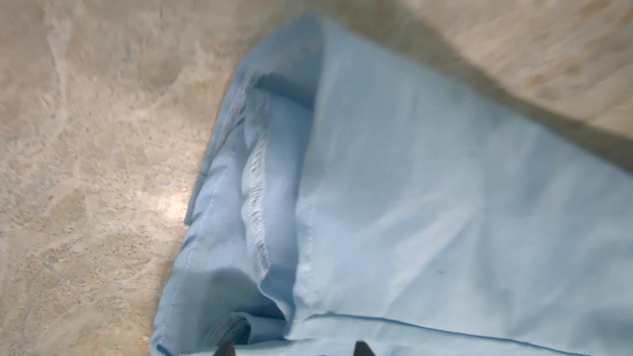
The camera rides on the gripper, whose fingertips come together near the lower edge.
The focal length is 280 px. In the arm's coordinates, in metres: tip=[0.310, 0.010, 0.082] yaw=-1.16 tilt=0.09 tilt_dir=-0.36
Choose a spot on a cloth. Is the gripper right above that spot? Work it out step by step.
Cloth: at (396, 218)
Where the gripper would land: (281, 231)
Error right in the picture ≈ 0.048 m
Error up in the picture ≈ 0.025 m
Picture right, in the arm's axes = (cos(yaw), sin(yaw)) = (cos(-1.16), sin(-1.16)) = (0.399, -0.917)
Picture up, in the arm's axes = (-sin(yaw), cos(yaw)) = (0.917, 0.399)
Move = error right × picture right + error up × picture up = 0.048 × (0.399, -0.917) + 0.025 × (0.917, 0.399) = (0.042, -0.034) m
Goal = tip + move = (0.310, 0.010) + (0.042, -0.034) = (0.352, -0.024) m
Distance to move = √(0.042² + (-0.034)²) = 0.054 m
Lined up (within 0.02 m)? 0.054 ≥ 0.02, so no
